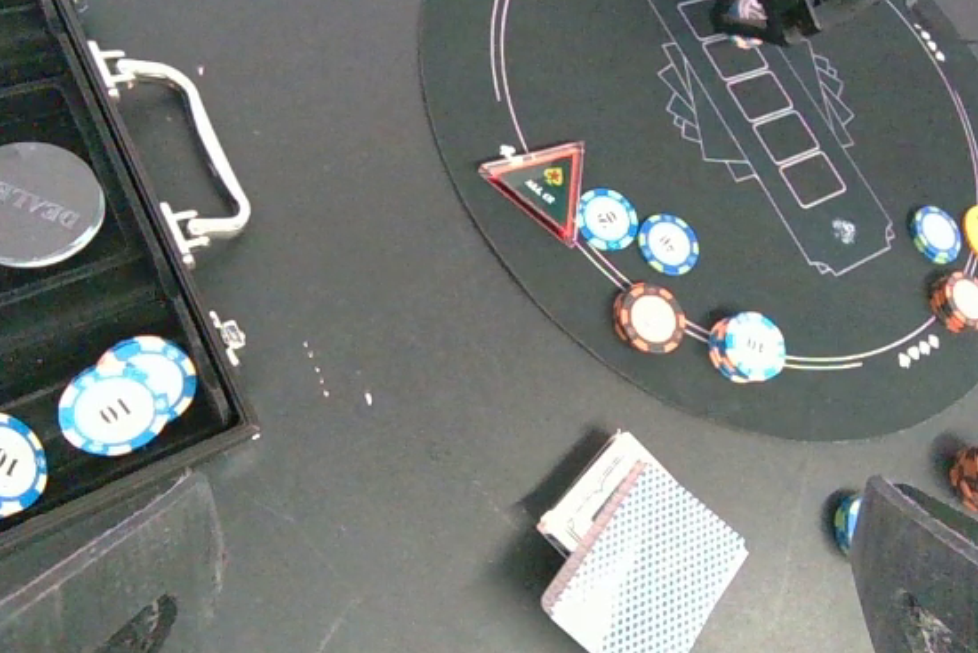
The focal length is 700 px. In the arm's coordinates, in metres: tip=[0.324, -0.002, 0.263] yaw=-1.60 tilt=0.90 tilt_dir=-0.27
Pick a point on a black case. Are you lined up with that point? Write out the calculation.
Black case: pixel (121, 294)
Where the gripper would land if lowered straight down: (379, 568)
Gap right in the image ~ -0.129 m
Gap up in the image ~ 0.112 m
Image right, in the arm's axes = (cos(yaw), sin(yaw)) = (cos(-1.60), sin(-1.60)) = (-0.029, -1.000)
Image up, in the arm's axes = (-sin(yaw), cos(yaw)) = (1.000, -0.029)
Move = gap right * image right + gap up * image up = -0.129 * (-0.029, -1.000) + 0.112 * (1.000, -0.029) = (0.116, 0.126) m
Target = tip + move = (0.324, -0.002) + (0.116, 0.126) = (0.440, 0.124) m
Distance to move = sqrt(0.116**2 + 0.126**2) = 0.171 m
Lined up (within 0.02 m)? 0.171 >= 0.02, so no
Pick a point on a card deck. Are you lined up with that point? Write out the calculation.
Card deck: pixel (646, 568)
Where the gripper would land if lowered straight down: (379, 568)
Gap right in the image ~ 0.118 m
Gap up in the image ~ 0.001 m
Image right, in the arm's axes = (cos(yaw), sin(yaw)) = (cos(-1.60), sin(-1.60)) = (-0.029, -1.000)
Image up, in the arm's axes = (-sin(yaw), cos(yaw)) = (1.000, -0.029)
Move = gap right * image right + gap up * image up = 0.118 * (-0.029, -1.000) + 0.001 * (1.000, -0.029) = (-0.002, -0.118) m
Target = tip + move = (0.324, -0.002) + (-0.002, -0.118) = (0.322, -0.120) m
Distance to move = sqrt((-0.002)**2 + (-0.118)**2) = 0.118 m
Lined up (within 0.02 m)? 0.118 >= 0.02, so no
